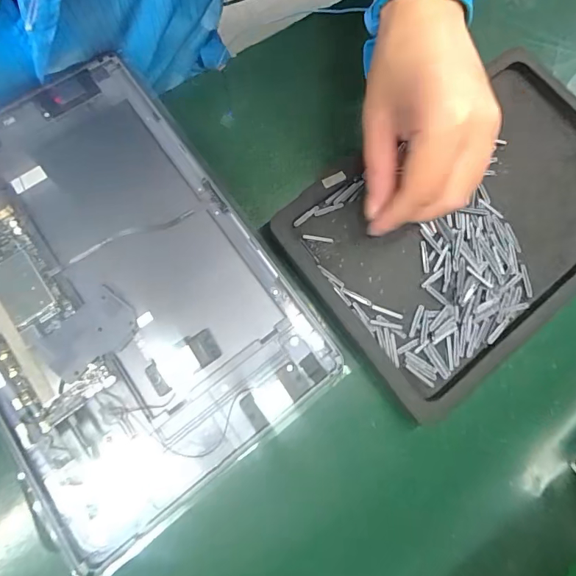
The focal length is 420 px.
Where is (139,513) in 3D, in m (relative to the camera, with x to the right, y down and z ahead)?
(-0.077, 0.111, 0.230)

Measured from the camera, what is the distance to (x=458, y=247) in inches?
11.13

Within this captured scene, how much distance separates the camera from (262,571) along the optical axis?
0.260 m

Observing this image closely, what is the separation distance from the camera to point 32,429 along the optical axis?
0.226 metres

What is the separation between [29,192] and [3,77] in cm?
7.0

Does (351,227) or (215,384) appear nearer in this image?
(215,384)

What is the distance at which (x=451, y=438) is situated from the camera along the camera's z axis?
281 millimetres

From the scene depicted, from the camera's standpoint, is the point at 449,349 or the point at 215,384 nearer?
the point at 215,384

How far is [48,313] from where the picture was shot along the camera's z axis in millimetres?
235

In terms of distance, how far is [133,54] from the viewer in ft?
0.853

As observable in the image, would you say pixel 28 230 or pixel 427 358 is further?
pixel 427 358

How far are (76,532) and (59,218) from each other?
0.167 metres

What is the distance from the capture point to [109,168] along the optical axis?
255mm

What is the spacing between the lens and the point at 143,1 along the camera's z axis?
22.2 centimetres

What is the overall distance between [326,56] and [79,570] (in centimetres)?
35.5

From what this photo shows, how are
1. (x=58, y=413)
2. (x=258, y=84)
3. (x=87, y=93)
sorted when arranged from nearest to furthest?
(x=58, y=413) < (x=87, y=93) < (x=258, y=84)

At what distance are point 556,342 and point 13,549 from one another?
1.146 feet

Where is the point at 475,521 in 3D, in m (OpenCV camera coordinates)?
(0.106, 0.130, 0.273)

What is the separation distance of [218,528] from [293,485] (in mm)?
48

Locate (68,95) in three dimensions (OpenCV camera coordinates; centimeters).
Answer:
(-14.7, -12.8, 25.2)

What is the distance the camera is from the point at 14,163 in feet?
0.805

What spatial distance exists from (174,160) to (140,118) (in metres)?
0.038

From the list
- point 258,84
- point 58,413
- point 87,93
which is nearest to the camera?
point 58,413
